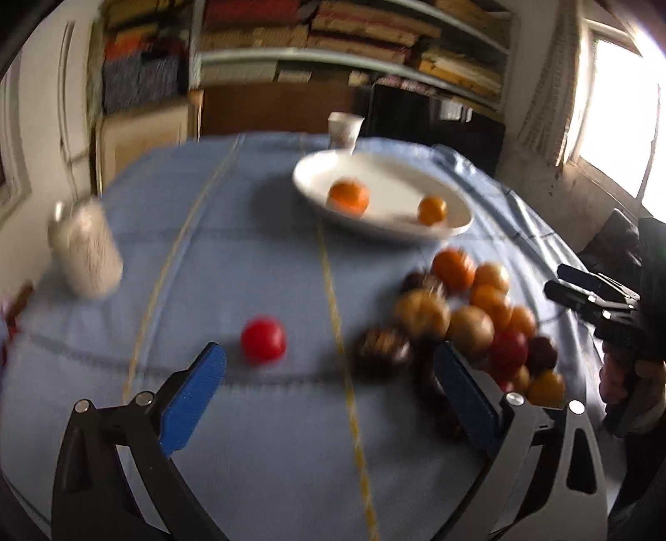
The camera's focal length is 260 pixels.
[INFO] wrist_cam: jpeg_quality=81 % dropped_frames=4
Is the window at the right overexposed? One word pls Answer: Yes
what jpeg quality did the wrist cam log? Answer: The log shows a JPEG quality of 81 %.
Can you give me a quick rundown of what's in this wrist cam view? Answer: Two gripper fingers with blue pads reach over a surface covered in blue cloth with yellow lines. There's a pile of round fruit on the right, a lone red one near the middle, and a white dish holding two orange ones further back. Shelves stand behind, and a hand holding a black device shows at the right edge.
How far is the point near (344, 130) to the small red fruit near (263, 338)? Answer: Approximately 46.0 cm.
